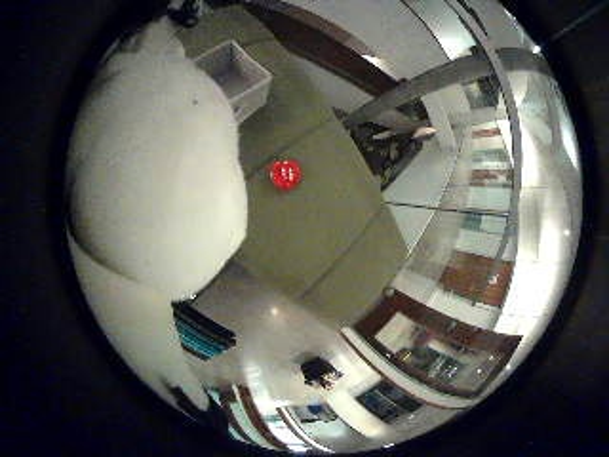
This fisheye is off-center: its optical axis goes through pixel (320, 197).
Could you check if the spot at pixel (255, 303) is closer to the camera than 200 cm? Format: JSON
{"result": true}
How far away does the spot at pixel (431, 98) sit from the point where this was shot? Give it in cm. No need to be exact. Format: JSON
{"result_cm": 322}
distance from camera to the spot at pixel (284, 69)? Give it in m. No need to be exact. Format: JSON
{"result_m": 0.52}
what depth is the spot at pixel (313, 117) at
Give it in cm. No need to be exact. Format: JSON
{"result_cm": 60}
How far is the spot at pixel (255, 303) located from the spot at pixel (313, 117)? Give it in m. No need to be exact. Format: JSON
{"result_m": 1.36}
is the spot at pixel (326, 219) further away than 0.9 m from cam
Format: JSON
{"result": false}
